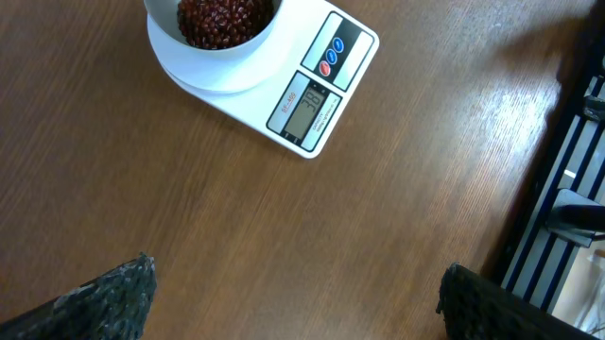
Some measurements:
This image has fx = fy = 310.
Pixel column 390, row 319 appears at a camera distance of three hundred twenty-seven millimetres.
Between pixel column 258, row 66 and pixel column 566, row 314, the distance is four hundred eighteen millimetres.
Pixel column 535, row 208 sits three hundred nineteen millimetres from the camera.
